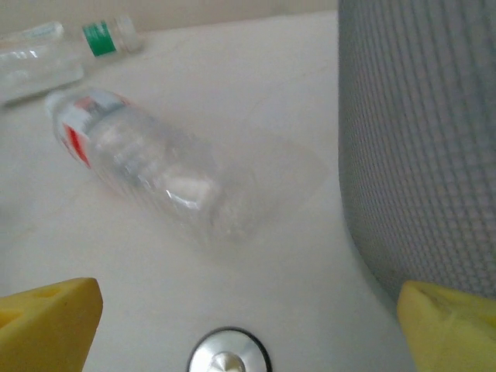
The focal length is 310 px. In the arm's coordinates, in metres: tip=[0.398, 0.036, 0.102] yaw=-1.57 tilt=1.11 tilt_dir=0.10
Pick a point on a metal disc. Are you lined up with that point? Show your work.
Metal disc: pixel (229, 353)
Where the gripper would land, going straight down: (282, 344)
Error right in the picture ≈ -0.029 m
Error up in the picture ≈ -0.004 m
Picture right, in the arm's axes = (cos(yaw), sin(yaw)) = (cos(-1.57), sin(-1.57)) = (0.001, -1.000)
Picture up, in the arm's axes = (-sin(yaw), cos(yaw)) = (1.000, 0.001)
Move = error right · picture right + error up · picture up = -0.029 · (0.001, -1.000) + (-0.004) · (1.000, 0.001) = (-0.004, 0.029) m
Target = tip + move = (0.398, 0.036) + (-0.004, 0.029) = (0.394, 0.065) m
Length of the move = √((-0.004)² + 0.029²) = 0.029 m
Lined up (within 0.02 m)? 0.029 ≥ 0.02, so no
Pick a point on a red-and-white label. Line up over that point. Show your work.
Red-and-white label: pixel (80, 122)
Where the gripper would land, going straight down: (282, 344)
Error right in the picture ≈ -0.131 m
Error up in the picture ≈ 0.137 m
Picture right, in the arm's axes = (cos(yaw), sin(yaw)) = (cos(-1.57), sin(-1.57)) = (0.001, -1.000)
Picture up, in the arm's axes = (-sin(yaw), cos(yaw)) = (1.000, 0.001)
Move = error right · picture right + error up · picture up = -0.131 · (0.001, -1.000) + 0.137 · (1.000, 0.001) = (0.137, 0.131) m
Target = tip + move = (0.398, 0.036) + (0.137, 0.131) = (0.535, 0.167) m
Length of the move = √(0.137² + 0.131²) = 0.190 m
Lined up already (within 0.02 m)? 0.190 ≥ 0.02, so no
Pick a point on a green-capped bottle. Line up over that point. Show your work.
Green-capped bottle: pixel (46, 58)
Where the gripper would land, going straight down: (282, 344)
Error right in the picture ≈ -0.255 m
Error up in the picture ≈ 0.299 m
Picture right, in the arm's axes = (cos(yaw), sin(yaw)) = (cos(-1.57), sin(-1.57)) = (0.001, -1.000)
Picture up, in the arm's axes = (-sin(yaw), cos(yaw)) = (1.000, 0.001)
Move = error right · picture right + error up · picture up = -0.255 · (0.001, -1.000) + 0.299 · (1.000, 0.001) = (0.299, 0.255) m
Target = tip + move = (0.398, 0.036) + (0.299, 0.255) = (0.697, 0.291) m
Length of the move = √(0.299² + 0.255²) = 0.393 m
Lined up already (within 0.02 m)? 0.393 ≥ 0.02, so no
